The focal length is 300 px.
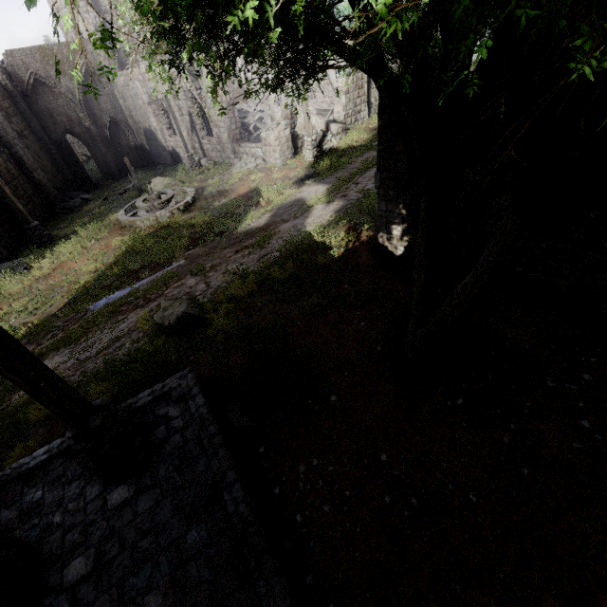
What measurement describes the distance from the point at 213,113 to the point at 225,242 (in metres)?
12.8

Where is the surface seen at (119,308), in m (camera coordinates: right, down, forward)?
(-6.25, 0.18, 10.29)

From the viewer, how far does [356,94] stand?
21391mm

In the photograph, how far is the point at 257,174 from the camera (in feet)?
58.0

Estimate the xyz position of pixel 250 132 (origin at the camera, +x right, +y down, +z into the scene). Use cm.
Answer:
(-467, -1518, 2691)

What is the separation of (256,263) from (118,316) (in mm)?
4870

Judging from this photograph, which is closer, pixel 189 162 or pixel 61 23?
pixel 189 162

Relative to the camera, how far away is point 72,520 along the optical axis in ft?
15.9

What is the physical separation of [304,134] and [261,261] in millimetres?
13655

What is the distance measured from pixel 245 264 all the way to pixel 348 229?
160 inches

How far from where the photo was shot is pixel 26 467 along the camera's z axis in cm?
557

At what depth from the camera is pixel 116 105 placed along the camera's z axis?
27719mm

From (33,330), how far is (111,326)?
10.3 ft

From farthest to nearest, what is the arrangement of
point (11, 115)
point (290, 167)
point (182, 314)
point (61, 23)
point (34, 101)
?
point (61, 23), point (34, 101), point (11, 115), point (290, 167), point (182, 314)

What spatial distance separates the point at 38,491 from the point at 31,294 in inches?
406

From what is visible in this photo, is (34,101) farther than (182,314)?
Yes

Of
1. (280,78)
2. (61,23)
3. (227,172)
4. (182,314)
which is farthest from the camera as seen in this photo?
(61,23)

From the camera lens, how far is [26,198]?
2012cm

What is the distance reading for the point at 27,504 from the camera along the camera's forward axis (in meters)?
5.16

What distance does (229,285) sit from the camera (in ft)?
33.1

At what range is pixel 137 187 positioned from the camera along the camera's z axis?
20141 mm

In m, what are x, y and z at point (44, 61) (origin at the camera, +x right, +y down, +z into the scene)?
(-19.75, -18.45, 23.11)
